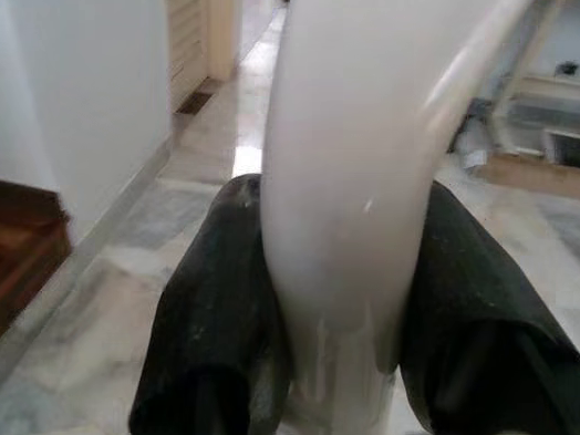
Relative to the camera, is the surface at (x=298, y=277) farther off than the surface at (x=59, y=8)?
(1) Yes (2) No
Answer:
2
Camera-to-surface at (x=75, y=224) range?
(1) 139.7 cm (2) 98.8 cm
Answer:
2
Estimate the distance from the camera to the surface at (x=22, y=248).
(1) 257.6 cm (2) 86.0 cm (3) 148.8 cm
Answer:
2
